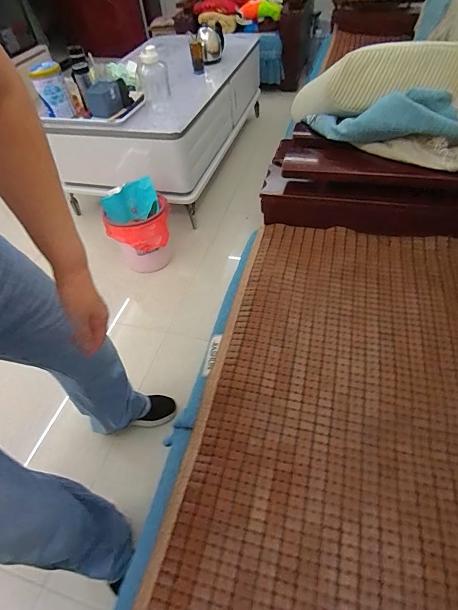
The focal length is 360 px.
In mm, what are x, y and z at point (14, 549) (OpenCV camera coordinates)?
(-332, 380, 552)

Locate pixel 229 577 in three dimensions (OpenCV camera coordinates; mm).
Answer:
(0, 433, 567)

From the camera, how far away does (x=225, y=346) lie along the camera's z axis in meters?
0.846

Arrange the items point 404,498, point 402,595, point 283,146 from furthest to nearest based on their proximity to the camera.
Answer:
1. point 283,146
2. point 404,498
3. point 402,595

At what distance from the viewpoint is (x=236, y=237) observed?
6.498 feet

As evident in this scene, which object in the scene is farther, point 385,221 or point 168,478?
point 385,221

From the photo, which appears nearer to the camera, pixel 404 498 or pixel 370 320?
pixel 404 498

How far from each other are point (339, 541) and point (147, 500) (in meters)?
0.755

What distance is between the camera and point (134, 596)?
583mm

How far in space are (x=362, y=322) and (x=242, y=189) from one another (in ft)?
4.840

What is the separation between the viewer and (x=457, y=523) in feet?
1.916

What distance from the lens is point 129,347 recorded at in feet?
4.658

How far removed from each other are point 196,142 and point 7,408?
55.66 inches

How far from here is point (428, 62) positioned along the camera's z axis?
1.036 meters

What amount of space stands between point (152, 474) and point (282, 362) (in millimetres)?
707

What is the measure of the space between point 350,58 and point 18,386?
1580mm

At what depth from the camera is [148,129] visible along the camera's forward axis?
1584 millimetres

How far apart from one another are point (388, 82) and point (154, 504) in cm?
135.5

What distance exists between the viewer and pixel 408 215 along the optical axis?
3.313 feet

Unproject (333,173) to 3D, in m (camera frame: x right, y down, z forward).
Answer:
(0.301, -0.379, 1.029)

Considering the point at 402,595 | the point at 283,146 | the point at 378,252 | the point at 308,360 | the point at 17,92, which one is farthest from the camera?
the point at 283,146

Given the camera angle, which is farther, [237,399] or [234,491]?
[237,399]

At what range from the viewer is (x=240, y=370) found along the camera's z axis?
2.596ft
